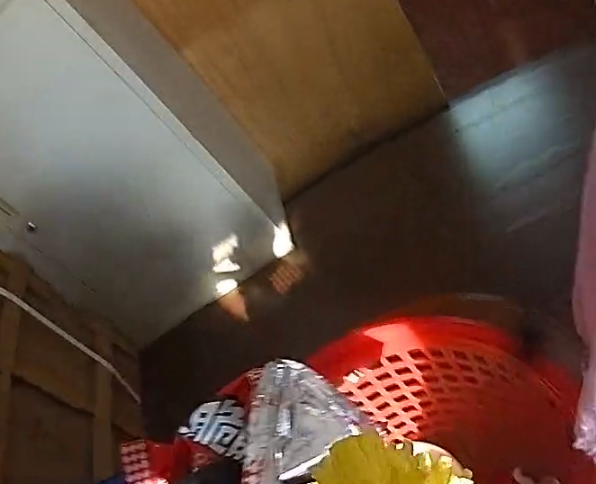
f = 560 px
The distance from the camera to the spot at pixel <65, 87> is 90.0 cm.
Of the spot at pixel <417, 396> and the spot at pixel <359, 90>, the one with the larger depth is the spot at pixel <359, 90>.
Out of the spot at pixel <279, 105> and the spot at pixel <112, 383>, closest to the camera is the spot at pixel <112, 383>.
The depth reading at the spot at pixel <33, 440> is 84.5 cm.
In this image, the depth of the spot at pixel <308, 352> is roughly 107.0 cm.
